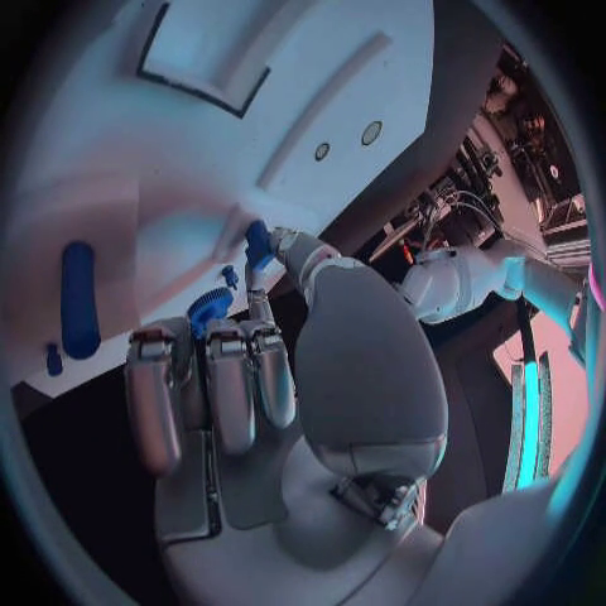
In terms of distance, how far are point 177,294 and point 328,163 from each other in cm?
16.5

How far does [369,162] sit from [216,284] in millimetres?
198

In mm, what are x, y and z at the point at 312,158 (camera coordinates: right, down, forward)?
(9, -80, 102)

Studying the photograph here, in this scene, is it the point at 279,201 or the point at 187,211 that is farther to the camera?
the point at 279,201

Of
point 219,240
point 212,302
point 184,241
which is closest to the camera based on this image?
point 184,241

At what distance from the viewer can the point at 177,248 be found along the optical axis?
10.0 centimetres

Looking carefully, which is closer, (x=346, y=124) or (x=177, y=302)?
(x=346, y=124)

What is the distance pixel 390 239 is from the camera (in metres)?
1.366

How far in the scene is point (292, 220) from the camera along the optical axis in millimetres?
161

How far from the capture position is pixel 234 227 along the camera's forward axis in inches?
4.81

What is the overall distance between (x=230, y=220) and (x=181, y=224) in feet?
0.122

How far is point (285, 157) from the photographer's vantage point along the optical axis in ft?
0.298

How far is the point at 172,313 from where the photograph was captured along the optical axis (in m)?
0.158

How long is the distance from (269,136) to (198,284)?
0.422ft

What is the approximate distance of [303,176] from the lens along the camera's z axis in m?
0.114

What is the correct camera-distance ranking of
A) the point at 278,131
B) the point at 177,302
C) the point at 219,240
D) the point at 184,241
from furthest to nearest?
the point at 177,302
the point at 219,240
the point at 184,241
the point at 278,131

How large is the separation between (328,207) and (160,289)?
7.31 inches

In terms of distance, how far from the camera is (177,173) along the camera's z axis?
6.2 cm

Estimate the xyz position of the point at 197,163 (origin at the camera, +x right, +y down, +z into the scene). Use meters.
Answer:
(-0.051, -0.056, 0.066)

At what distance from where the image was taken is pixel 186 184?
2.78 inches

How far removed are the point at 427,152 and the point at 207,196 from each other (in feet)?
1.137

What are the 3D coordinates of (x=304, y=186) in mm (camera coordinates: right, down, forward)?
(5, -75, 126)

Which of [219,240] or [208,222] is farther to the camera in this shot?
[219,240]
